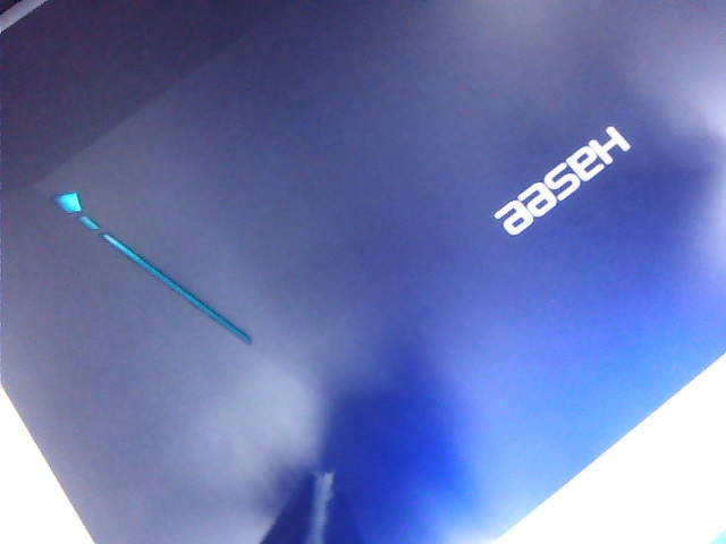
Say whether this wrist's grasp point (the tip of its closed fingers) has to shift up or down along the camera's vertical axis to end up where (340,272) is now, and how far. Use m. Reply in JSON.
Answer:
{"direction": "up", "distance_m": 0.038}

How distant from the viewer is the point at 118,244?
168 millimetres

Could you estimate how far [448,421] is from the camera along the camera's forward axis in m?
0.153

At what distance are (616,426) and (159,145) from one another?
6.62 inches

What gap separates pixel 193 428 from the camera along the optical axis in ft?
0.515

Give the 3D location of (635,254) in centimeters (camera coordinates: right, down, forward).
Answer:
(8.0, -0.6, 15.8)

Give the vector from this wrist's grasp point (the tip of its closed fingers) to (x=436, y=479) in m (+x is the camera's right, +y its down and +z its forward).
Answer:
(0.028, 0.022, 0.056)

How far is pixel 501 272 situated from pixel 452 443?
0.054 m

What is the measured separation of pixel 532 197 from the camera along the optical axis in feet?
0.533

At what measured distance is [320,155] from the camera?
169mm

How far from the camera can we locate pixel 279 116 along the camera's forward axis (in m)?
0.172

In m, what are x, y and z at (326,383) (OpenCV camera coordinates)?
(-0.014, 0.034, 0.157)

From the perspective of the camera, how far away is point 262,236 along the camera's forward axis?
16.6 cm

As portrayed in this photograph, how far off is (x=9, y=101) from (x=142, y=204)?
0.210 feet

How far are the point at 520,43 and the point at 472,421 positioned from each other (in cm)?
12.3

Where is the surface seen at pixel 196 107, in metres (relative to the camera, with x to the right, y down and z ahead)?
(-0.059, -0.056, 0.174)

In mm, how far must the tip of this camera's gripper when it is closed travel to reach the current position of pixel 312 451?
62

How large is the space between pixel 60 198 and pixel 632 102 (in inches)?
7.45

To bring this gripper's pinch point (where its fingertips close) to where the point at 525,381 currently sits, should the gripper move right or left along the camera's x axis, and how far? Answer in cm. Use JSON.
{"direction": "right", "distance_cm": 5.5}

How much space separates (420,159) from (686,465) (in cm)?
12.0

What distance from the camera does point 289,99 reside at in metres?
0.173

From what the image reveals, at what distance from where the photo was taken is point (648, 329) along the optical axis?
154mm
